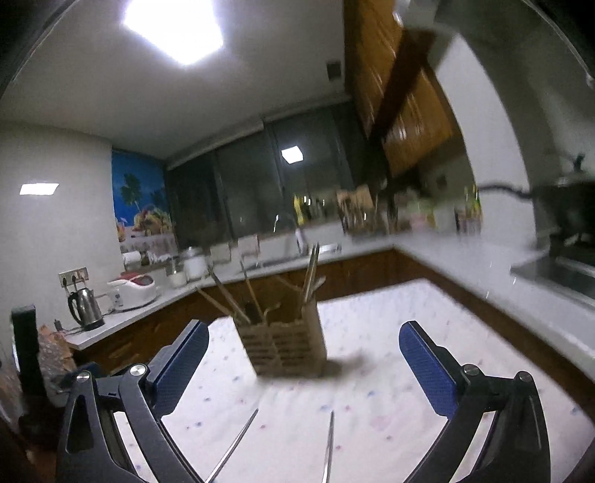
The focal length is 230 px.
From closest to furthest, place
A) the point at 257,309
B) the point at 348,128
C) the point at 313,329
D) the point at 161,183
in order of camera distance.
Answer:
the point at 313,329 < the point at 257,309 < the point at 348,128 < the point at 161,183

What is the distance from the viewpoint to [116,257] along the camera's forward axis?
1.374 m

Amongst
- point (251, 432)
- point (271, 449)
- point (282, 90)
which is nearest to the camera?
point (271, 449)

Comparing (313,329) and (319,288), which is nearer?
(313,329)

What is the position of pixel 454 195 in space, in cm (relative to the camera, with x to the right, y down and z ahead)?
(105.8, -41.1, 129.6)

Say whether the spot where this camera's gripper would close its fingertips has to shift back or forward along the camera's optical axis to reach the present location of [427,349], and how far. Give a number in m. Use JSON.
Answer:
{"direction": "back", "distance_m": 0.051}

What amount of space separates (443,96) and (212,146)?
2265 millimetres

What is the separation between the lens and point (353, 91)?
169.8 cm

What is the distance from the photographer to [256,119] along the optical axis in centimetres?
206.8

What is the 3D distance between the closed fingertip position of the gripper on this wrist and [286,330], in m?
0.260

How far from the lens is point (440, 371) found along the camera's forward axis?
0.065m

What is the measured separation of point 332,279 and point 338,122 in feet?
5.180

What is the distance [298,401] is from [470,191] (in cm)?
128.6

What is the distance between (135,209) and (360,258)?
2095 millimetres

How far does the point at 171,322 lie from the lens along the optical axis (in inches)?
48.48

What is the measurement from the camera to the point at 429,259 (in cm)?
74.0

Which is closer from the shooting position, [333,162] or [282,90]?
[282,90]

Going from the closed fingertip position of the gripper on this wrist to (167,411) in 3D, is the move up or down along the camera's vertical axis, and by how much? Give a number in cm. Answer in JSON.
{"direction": "down", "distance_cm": 2.2}

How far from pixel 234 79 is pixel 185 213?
159.5cm

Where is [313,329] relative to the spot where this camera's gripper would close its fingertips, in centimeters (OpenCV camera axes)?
(1.8, 9.0, 24.7)

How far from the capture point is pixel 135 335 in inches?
36.49

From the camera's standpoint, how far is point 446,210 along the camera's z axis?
3.426ft

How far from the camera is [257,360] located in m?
0.405

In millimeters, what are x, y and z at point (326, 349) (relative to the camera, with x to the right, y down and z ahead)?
(52, 202, 460)

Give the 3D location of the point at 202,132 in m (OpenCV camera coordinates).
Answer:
(-1.053, -1.303, 2.006)

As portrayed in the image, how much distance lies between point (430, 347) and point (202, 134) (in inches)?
103.98
